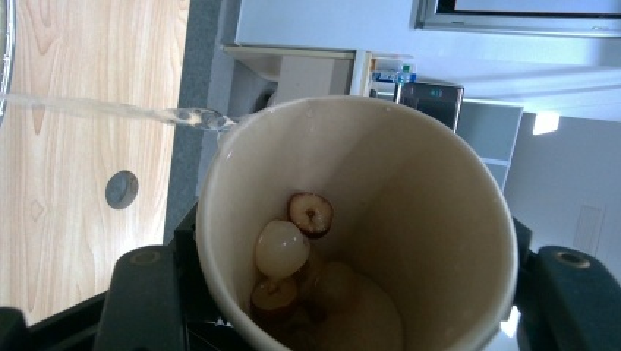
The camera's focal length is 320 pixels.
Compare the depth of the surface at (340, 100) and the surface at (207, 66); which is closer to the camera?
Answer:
the surface at (340, 100)
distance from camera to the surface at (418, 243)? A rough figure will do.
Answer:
~0.11 m
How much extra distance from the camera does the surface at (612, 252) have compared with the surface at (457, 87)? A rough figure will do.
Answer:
~0.32 m
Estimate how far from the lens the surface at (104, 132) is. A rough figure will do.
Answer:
~0.36 m
